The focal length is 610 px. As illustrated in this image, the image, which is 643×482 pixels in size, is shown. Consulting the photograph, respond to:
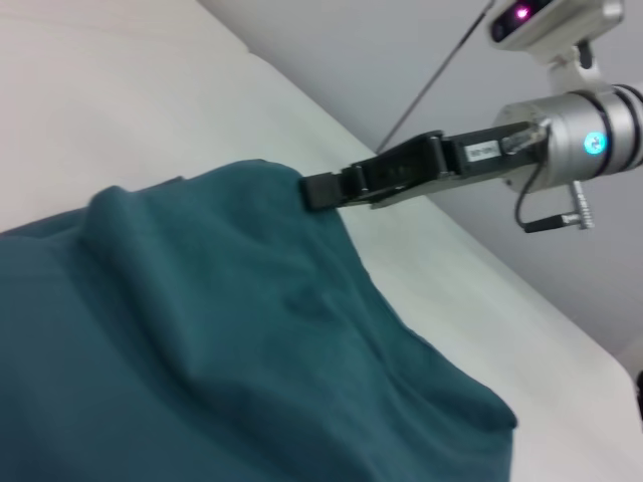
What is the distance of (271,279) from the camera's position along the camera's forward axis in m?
0.348

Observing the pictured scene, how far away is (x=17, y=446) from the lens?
201 mm

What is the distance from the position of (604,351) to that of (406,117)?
13.98 inches

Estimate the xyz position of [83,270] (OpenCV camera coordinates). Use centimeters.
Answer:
(-10.4, 1.2, 27.8)

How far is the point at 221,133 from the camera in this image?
20.26 inches

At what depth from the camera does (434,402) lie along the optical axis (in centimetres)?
36.9

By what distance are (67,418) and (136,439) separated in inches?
1.02

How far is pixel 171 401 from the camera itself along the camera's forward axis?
25.4 cm

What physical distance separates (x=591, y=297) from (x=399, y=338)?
16.93 inches

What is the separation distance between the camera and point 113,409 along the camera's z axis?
0.769ft

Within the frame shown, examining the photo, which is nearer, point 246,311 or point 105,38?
point 246,311

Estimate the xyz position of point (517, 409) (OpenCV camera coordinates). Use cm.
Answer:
(14.7, 11.9, 44.7)

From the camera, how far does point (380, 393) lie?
1.116 feet

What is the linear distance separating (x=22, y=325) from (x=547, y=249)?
2.076ft

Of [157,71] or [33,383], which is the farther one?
[157,71]

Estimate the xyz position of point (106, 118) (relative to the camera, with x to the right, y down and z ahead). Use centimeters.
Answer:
(-14.0, -8.5, 41.4)

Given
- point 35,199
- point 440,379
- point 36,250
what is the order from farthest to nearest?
point 440,379
point 35,199
point 36,250

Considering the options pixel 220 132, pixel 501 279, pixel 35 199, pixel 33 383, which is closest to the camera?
pixel 33 383

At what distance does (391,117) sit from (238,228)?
46.4cm

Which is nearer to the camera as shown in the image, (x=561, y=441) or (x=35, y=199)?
(x=35, y=199)

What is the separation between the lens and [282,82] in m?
0.753

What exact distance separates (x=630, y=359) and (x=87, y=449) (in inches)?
26.95

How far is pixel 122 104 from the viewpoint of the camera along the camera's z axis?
0.444 m
